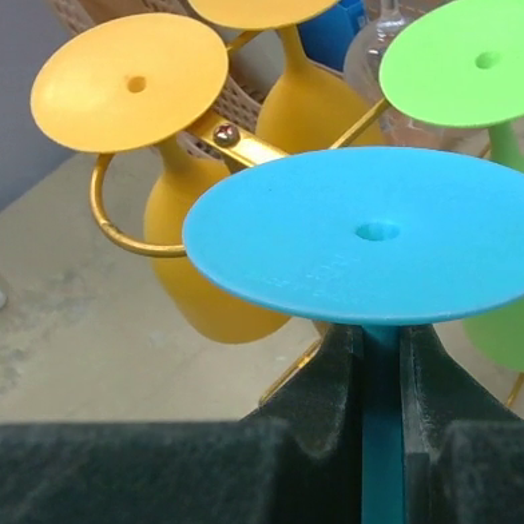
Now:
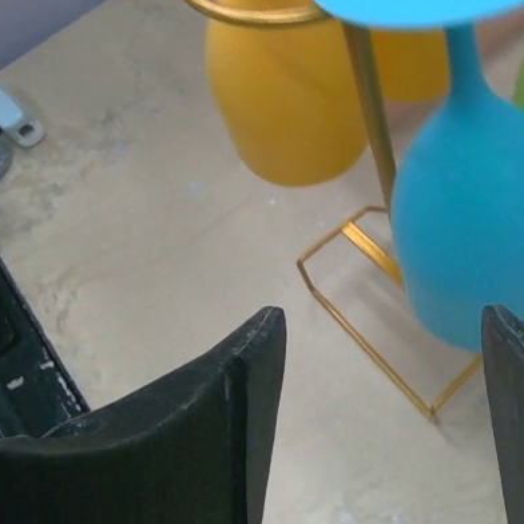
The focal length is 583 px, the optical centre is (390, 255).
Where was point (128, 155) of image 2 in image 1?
[90, 312]
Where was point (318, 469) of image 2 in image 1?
out of view
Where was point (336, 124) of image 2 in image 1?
hidden
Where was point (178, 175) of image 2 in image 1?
[139, 326]
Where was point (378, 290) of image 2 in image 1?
hidden
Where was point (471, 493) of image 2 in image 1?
out of view
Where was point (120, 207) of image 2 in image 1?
[84, 365]
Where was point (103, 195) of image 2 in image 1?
[67, 355]
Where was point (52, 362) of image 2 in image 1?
out of view
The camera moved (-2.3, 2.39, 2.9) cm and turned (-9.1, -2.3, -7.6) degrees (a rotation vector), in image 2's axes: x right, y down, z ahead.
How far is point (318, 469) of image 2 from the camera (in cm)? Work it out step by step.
In image 1: out of view, so can't triangulate
Depth ≈ 41.8 cm
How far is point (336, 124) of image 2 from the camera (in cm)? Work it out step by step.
In image 1: hidden, so can't triangulate
Depth ≈ 28.8 cm
